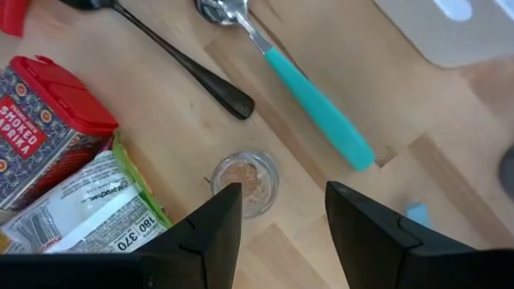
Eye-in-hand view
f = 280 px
Left or right of the gripper: the green packet located at (96, 215)?
left
How far apart are the fingertips and the teal-handled spoon located at (319, 111)? Answer in cm. Leave out the unit.
10.4
Sideways, where's the black spoon located at (187, 65) compared to the fingertips? Answer in cm. Leave out the unit. Use signs: + is right.
-6.8
How big is the gap between the gripper tips and the red smoked-paprika tin located at (41, 127)? Answer in cm. Leave out the unit.
16.3
Would the gripper still be short of the green packet located at (96, 215) after advancing 10 centimeters in the direction it points? Reply YES or NO.
NO
